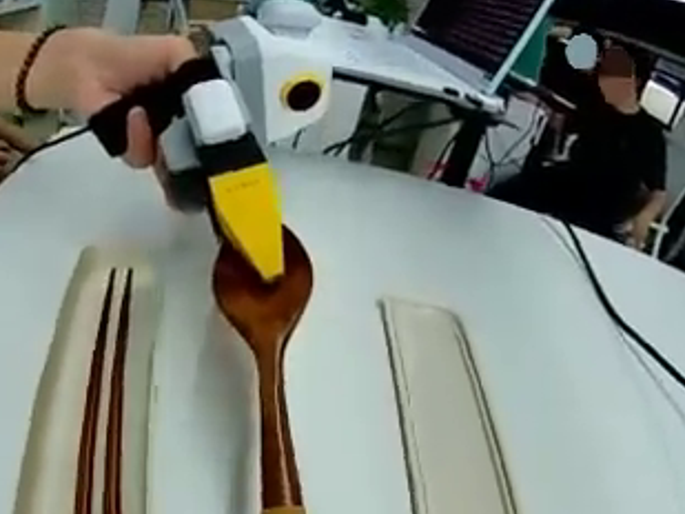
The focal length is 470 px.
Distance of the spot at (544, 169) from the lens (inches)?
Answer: 76.1
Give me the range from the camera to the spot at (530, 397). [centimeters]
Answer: 27.0
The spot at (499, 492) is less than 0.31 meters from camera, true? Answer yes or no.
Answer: yes
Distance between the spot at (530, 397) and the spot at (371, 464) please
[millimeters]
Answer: 129
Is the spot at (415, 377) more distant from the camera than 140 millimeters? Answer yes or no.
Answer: yes
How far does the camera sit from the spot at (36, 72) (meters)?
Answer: 0.239
